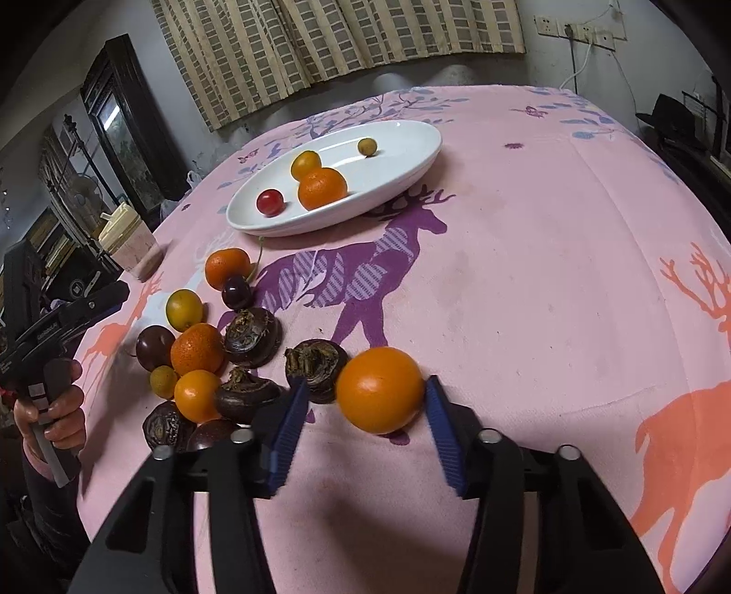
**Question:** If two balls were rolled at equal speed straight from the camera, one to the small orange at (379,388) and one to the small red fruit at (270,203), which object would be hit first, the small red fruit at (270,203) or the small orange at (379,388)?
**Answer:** the small orange

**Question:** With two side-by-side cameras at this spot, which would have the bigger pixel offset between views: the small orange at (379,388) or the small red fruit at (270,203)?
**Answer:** the small orange

